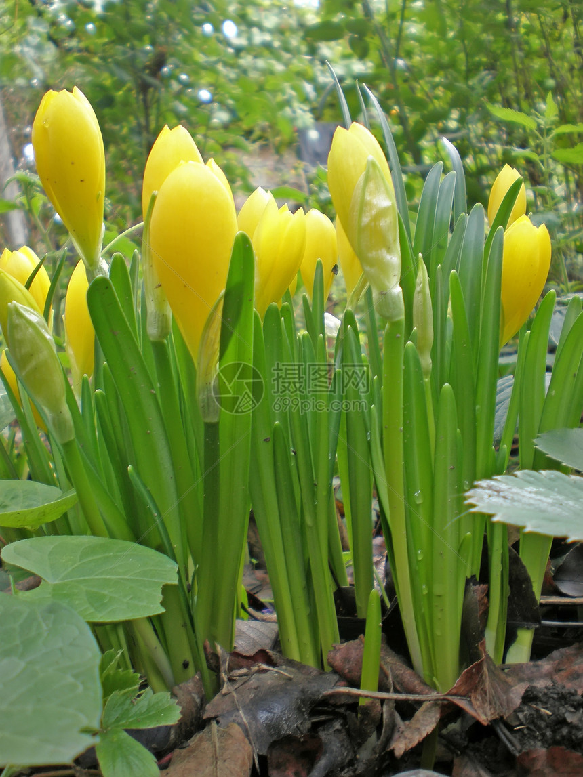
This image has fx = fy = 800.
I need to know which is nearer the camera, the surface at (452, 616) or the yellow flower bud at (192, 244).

The yellow flower bud at (192, 244)

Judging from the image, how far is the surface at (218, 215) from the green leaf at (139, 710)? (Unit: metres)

0.114 m

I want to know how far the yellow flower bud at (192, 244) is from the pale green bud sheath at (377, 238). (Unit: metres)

0.043 m

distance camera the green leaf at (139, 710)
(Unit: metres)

0.184 m

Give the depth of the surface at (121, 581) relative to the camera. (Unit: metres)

0.186 m

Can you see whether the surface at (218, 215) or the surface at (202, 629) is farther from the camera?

The surface at (202, 629)

